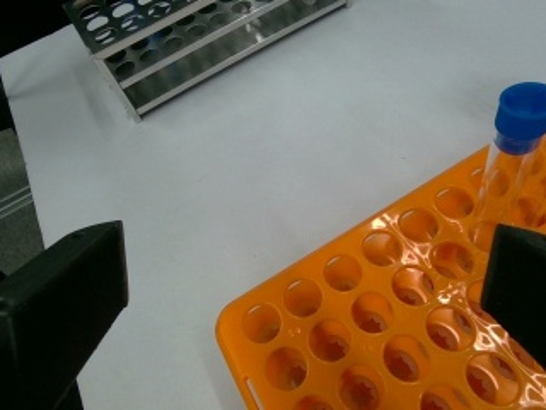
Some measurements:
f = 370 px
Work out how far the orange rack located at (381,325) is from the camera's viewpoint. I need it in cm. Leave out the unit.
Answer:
17.0
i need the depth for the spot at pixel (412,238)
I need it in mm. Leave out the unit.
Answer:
184
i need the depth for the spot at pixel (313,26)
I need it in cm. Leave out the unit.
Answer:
36.6
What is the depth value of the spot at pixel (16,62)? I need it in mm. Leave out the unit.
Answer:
427
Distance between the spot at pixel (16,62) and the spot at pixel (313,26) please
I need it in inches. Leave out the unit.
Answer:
13.7
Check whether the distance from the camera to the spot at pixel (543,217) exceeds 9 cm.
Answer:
Yes
